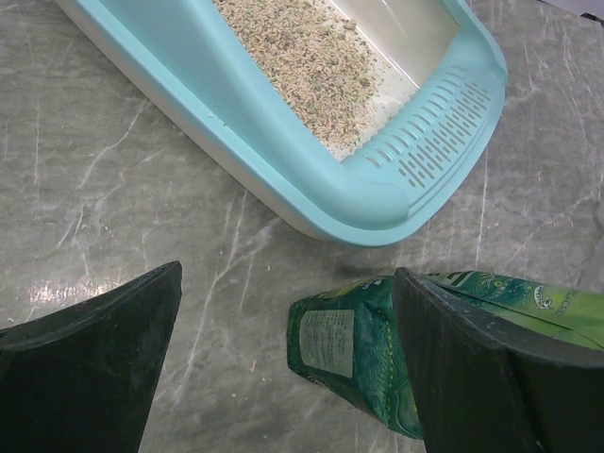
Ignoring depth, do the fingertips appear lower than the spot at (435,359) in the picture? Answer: No.
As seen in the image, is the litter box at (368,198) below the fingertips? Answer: No.
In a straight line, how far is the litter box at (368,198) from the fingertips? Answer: About 15.1 cm.
